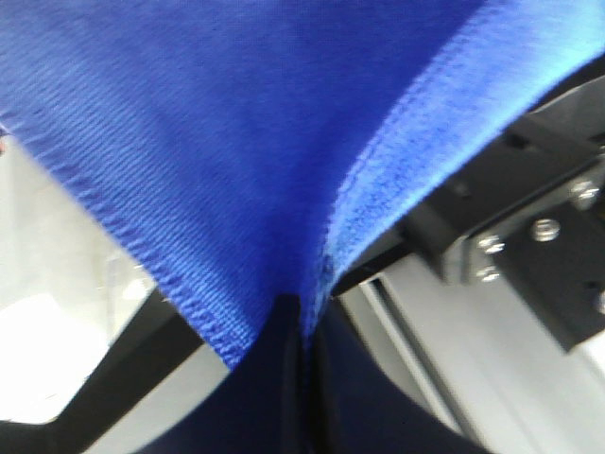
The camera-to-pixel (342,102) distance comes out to 127 millimetres.
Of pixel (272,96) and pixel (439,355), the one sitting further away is pixel (439,355).
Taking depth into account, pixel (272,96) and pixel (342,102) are 19 millimetres apart.
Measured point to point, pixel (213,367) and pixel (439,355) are 152 millimetres apart.
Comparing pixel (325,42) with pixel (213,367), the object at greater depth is pixel (213,367).
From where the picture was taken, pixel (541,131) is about 240 millimetres away.
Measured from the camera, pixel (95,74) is 107 millimetres away.
